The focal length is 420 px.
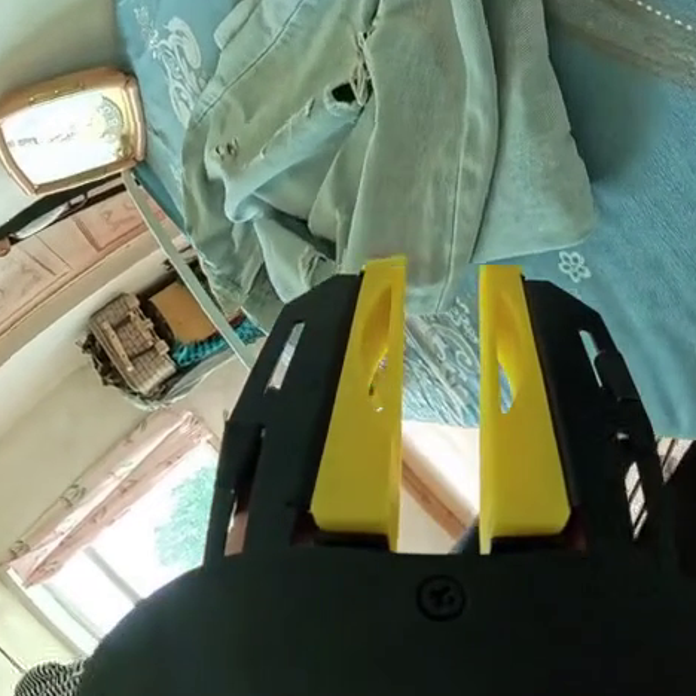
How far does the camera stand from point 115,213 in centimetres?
150.8

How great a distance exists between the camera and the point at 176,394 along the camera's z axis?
2460 mm

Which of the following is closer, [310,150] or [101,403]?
[310,150]

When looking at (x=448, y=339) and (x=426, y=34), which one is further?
(x=448, y=339)

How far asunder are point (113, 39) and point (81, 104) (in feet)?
0.482

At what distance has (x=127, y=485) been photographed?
2932 millimetres

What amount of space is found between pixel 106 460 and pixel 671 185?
11.424 ft

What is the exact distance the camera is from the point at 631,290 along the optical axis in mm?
194

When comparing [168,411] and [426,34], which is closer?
[426,34]

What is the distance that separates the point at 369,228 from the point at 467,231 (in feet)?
0.206

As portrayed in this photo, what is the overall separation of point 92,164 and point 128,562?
10.365ft

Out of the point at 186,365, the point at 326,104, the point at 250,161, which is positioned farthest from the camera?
the point at 186,365

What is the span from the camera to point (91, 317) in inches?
82.47

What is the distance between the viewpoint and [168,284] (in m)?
2.400

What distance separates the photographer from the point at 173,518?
3.013 metres

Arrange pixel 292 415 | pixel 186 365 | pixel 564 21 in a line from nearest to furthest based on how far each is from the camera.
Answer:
pixel 292 415
pixel 564 21
pixel 186 365

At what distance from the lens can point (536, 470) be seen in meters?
0.066

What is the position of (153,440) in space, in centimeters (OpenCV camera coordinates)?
(-141.1, 69.2, 290.0)

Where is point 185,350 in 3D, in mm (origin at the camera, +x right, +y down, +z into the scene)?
(-925, 33, 2323)

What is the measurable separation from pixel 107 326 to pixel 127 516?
1.707 meters

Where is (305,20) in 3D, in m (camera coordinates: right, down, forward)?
(-0.040, -0.220, 0.231)

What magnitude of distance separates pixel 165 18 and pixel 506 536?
655mm

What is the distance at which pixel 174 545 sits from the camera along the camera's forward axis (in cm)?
302.3
